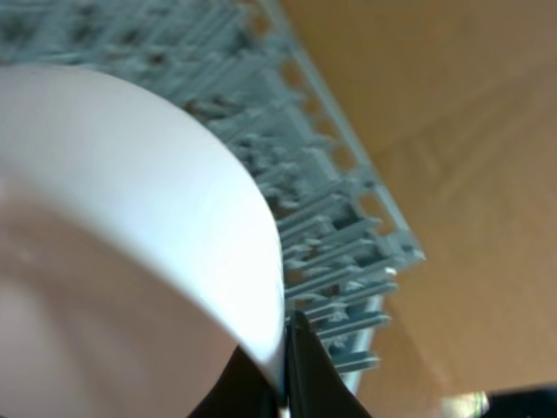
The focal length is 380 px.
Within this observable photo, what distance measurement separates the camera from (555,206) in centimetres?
46.6

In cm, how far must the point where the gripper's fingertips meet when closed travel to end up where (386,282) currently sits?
35.5

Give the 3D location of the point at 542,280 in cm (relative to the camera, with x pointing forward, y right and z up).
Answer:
(50.2, 35.0, -9.5)

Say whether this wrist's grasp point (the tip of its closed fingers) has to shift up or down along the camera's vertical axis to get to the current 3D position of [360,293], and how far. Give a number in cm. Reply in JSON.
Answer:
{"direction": "down", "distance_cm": 5.6}

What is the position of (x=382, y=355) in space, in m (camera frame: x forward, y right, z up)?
(0.504, 0.138, -0.196)

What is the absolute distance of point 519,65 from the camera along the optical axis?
1.408 ft

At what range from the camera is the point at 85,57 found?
0.29m

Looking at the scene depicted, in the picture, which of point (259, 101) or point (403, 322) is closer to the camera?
point (259, 101)

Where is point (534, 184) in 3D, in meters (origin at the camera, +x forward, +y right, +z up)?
(0.466, 0.315, 0.031)

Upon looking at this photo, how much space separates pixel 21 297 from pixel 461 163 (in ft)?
1.63

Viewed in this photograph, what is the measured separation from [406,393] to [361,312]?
0.21m

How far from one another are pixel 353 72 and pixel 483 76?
0.515 feet

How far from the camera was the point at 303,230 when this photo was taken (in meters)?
0.44

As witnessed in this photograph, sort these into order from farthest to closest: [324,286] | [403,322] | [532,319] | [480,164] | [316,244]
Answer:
[403,322]
[532,319]
[480,164]
[316,244]
[324,286]

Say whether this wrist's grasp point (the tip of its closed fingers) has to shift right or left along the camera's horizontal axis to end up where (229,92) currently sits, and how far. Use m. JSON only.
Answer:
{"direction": "left", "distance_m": 0.054}

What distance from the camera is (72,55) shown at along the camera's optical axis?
285mm

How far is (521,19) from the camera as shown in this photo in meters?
0.41

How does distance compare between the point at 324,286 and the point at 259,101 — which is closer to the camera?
the point at 324,286

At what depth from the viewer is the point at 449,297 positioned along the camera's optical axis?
0.56 meters

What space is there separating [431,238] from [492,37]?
0.27 meters

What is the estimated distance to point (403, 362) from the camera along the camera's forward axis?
1.788 ft

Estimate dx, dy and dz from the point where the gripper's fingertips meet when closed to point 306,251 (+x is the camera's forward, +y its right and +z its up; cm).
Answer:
(33.0, 3.4, -1.3)

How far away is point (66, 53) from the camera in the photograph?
280mm

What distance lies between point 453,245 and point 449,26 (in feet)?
0.94

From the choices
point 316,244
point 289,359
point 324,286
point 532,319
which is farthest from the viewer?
point 532,319

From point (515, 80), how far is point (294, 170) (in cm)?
27.5
